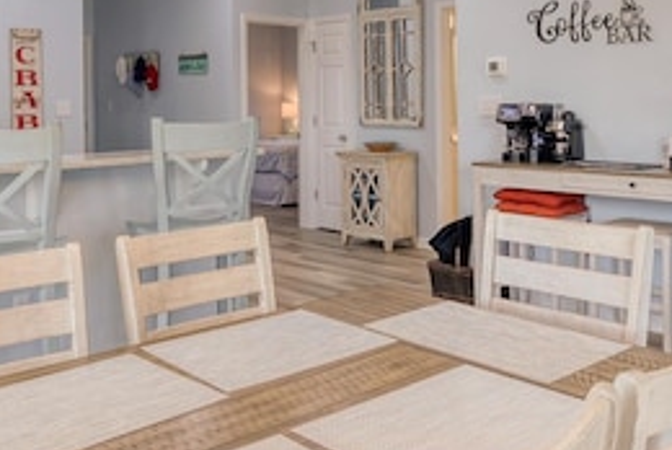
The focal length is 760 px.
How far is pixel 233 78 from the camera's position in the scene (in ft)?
22.3

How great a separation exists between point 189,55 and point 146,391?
6179 mm

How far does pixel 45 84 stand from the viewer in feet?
18.8

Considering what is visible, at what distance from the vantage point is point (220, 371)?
1.49 metres

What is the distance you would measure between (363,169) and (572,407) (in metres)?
5.17

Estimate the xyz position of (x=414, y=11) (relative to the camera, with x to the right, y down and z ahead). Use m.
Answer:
(0.65, -1.80, 6.32)

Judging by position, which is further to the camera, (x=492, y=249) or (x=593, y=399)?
(x=492, y=249)

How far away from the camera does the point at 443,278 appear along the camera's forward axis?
4.59 meters

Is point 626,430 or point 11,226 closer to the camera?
point 626,430

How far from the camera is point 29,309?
1.59 metres

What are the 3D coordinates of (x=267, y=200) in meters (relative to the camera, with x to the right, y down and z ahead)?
(-0.79, -0.29, 8.48)

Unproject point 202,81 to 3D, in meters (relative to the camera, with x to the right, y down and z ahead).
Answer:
(-1.28, -1.37, 7.03)

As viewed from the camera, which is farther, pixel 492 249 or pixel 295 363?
pixel 492 249

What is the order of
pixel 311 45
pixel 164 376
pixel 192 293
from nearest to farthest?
pixel 164 376
pixel 192 293
pixel 311 45

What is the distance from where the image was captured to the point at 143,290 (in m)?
1.79

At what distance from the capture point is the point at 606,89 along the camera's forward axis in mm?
4395

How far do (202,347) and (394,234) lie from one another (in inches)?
192

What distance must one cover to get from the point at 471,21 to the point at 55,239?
317 centimetres

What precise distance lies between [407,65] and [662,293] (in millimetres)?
3231

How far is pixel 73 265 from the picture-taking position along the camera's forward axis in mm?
1610

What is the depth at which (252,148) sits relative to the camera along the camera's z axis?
318cm

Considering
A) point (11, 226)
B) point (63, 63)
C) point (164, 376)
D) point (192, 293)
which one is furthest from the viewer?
point (63, 63)

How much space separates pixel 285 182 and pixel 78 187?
5.32 metres
